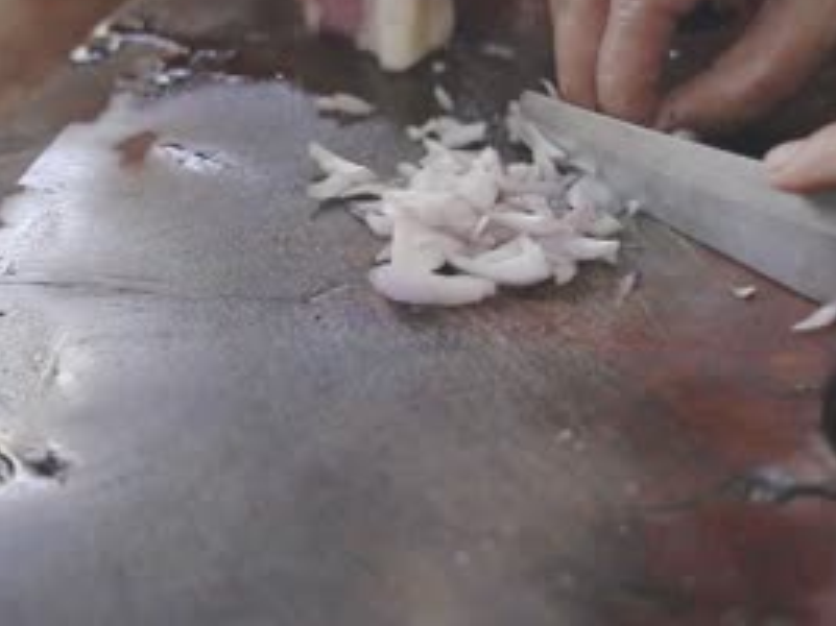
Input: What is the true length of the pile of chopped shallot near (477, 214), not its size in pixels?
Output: Roughly 11.7 cm
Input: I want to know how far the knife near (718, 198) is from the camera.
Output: Roughly 91.2 cm
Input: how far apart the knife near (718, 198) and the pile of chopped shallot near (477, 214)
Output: Roughly 8.7 cm
